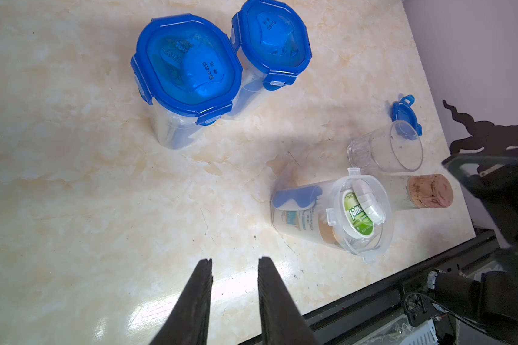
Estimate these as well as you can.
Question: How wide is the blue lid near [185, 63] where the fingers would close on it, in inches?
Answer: 3.3 inches

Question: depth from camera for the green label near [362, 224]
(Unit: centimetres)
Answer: 20.0 centimetres

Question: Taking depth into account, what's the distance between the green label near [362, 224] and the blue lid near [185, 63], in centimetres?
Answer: 21.5 centimetres

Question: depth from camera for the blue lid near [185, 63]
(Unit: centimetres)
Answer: 16.1 centimetres

